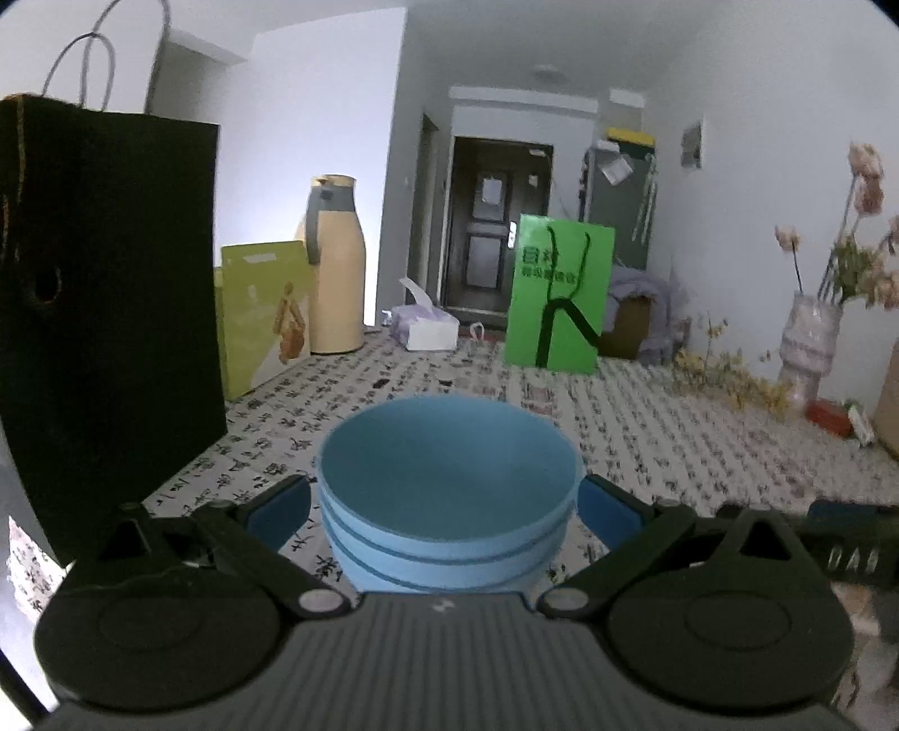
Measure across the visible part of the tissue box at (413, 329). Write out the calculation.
Physical size ~ 9.6 cm
Endpoints: (402, 343), (434, 306)
Apparent size = sqrt((434 - 402)**2 + (343 - 306)**2) = 49 px
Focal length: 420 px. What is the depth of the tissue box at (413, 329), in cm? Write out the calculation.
Distance from the camera = focal length * physical size / apparent size = 420 * 9.6 / 49 = 82.3 cm
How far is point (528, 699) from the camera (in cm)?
3.9
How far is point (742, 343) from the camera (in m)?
1.52
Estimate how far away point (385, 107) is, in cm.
259.6
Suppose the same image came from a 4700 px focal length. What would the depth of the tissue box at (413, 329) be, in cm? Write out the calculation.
Distance from the camera = focal length * physical size / apparent size = 4700 * 9.6 / 49 = 920.8 cm
